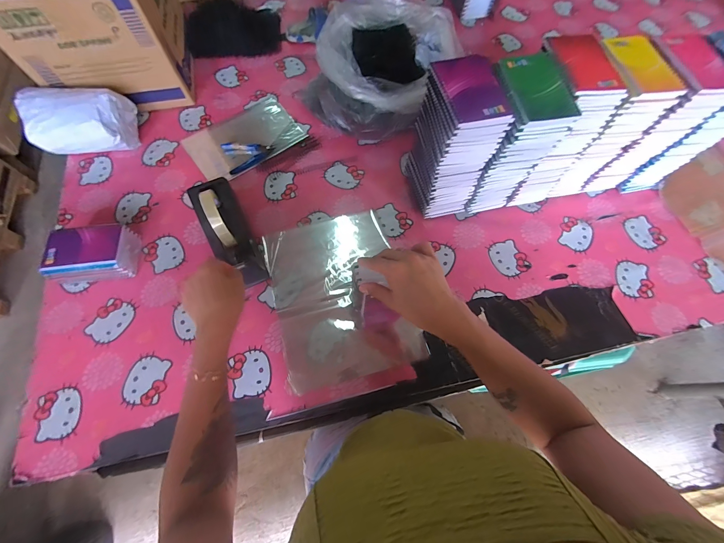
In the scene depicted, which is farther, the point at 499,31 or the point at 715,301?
the point at 499,31

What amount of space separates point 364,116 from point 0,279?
81.00 inches

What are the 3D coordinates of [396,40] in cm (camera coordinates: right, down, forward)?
(7.2, -48.5, 63.9)

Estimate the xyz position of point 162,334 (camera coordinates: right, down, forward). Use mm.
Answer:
(-370, 117, 566)

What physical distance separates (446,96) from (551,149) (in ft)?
0.662

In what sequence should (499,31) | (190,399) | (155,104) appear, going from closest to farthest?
(190,399), (155,104), (499,31)

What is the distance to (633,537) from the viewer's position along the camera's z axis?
0.666ft

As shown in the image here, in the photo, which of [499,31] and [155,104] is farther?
[499,31]

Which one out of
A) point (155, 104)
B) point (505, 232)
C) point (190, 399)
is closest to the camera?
point (190, 399)

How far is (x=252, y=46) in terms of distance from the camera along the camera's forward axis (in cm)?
87.8

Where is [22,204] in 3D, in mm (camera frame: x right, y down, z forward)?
(-1908, -376, 1715)

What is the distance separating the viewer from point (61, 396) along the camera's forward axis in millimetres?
526

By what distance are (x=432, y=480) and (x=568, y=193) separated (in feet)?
2.371

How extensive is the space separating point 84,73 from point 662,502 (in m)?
1.165

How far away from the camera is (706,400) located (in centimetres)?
132.5

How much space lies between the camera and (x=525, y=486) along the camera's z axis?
0.231 metres

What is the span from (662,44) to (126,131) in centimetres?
104.7

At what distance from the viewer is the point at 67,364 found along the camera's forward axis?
548 mm

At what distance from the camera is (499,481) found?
0.770 feet

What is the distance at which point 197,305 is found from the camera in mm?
409

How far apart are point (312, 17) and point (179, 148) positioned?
0.550 meters

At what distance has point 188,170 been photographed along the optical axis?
71.2 cm

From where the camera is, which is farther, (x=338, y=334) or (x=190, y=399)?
(x=338, y=334)
